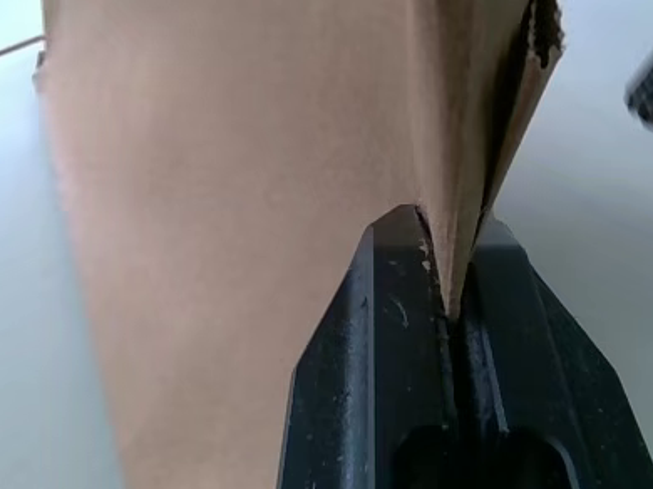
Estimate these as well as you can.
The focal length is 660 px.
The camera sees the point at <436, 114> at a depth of 6 cm.
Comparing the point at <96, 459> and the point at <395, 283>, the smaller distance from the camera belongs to the point at <395, 283>.
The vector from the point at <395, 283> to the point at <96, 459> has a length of 12 cm.
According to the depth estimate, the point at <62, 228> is 20 cm from the camera.
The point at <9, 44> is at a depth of 26 cm.
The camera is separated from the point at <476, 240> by 7 cm.
